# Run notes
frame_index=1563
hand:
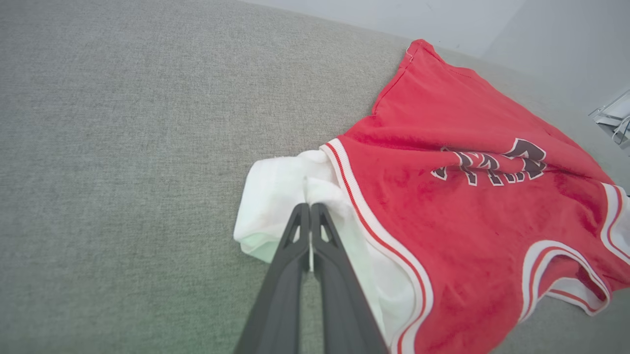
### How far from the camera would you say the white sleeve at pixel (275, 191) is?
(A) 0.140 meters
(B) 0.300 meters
A

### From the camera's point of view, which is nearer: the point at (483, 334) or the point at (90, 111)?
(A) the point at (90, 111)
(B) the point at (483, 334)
B

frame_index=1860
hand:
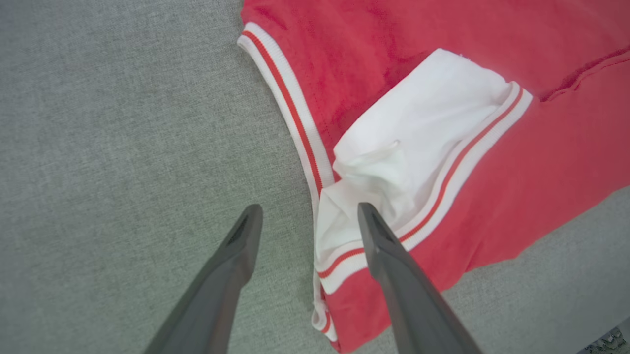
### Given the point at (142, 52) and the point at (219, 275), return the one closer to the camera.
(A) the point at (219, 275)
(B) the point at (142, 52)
A

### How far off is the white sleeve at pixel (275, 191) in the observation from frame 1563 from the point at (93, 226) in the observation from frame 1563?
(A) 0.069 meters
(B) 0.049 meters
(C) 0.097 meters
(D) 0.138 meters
C

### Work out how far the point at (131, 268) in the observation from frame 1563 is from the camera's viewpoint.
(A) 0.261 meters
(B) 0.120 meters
B

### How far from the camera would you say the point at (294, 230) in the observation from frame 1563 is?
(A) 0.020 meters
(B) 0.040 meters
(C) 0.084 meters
C

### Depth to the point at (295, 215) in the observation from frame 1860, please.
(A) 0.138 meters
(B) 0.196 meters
A

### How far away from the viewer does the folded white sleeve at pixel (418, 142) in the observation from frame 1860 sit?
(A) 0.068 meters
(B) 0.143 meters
B

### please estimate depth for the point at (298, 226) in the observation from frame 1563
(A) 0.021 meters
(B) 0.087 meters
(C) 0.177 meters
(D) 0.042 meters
B

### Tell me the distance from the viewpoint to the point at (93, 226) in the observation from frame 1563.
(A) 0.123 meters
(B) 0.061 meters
A

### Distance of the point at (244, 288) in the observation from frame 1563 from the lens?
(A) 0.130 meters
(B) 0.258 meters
A

